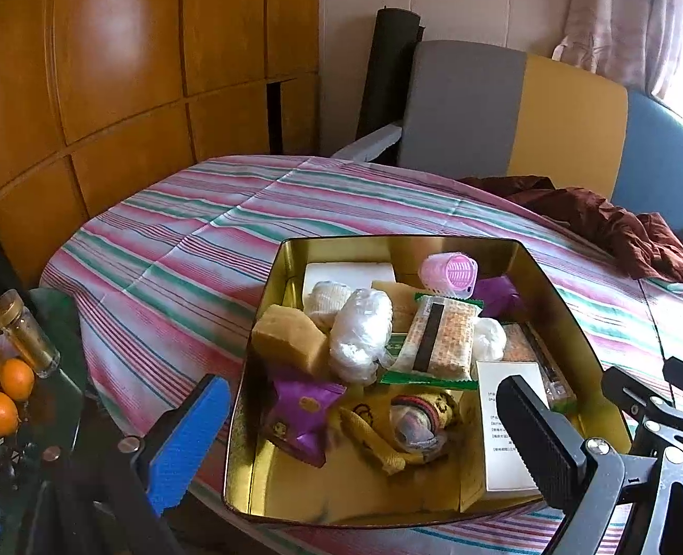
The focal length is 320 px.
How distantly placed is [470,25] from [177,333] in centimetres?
136.1

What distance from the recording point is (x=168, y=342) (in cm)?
29.1

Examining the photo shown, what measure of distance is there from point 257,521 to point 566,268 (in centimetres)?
46.3

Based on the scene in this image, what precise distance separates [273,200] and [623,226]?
597 millimetres

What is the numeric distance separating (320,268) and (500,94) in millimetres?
903

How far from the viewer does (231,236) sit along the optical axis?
0.45 m

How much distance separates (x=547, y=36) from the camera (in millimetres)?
760

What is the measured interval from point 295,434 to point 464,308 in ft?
0.54

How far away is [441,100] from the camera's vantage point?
0.91 meters

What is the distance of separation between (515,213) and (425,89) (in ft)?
2.21

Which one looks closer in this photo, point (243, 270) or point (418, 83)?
point (243, 270)

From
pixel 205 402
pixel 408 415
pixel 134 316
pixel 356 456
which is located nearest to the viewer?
pixel 205 402

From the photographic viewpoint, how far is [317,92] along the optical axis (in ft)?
4.30

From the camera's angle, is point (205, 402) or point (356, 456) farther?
point (356, 456)

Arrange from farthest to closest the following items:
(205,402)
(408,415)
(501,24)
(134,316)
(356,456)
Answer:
(501,24), (134,316), (356,456), (408,415), (205,402)

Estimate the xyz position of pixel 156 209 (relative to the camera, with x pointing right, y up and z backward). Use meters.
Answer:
(-0.362, 0.132, -0.539)

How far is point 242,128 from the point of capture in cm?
99.6

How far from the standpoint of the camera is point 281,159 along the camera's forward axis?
69.7 centimetres

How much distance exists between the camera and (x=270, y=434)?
20.1 cm

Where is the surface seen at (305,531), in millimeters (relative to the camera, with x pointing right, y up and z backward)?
(-27, -169, -164)

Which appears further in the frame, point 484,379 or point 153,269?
point 153,269

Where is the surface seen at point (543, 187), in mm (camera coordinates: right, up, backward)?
(441, 201, -584)

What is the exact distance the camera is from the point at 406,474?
0.19 metres
